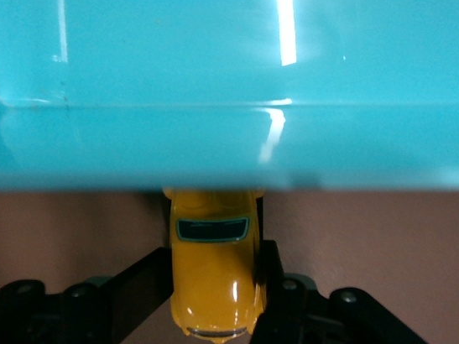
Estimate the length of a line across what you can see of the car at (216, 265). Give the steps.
Real size ≈ 3.6 cm
Edges: (172, 267), (260, 264)
Size in the image = √((260 − 172)² + (267 − 264)²) = 88 px
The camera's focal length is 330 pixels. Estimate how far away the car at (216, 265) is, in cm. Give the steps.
Depth = focal length × real size ÷ size in the image = 330 × 3.6 ÷ 88 = 13.5 cm
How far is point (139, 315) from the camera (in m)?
0.09
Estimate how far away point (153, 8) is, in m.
0.15
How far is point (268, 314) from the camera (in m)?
0.09
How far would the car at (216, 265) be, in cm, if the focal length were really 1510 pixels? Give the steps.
Depth = focal length × real size ÷ size in the image = 1510 × 3.6 ÷ 88 = 61.8 cm
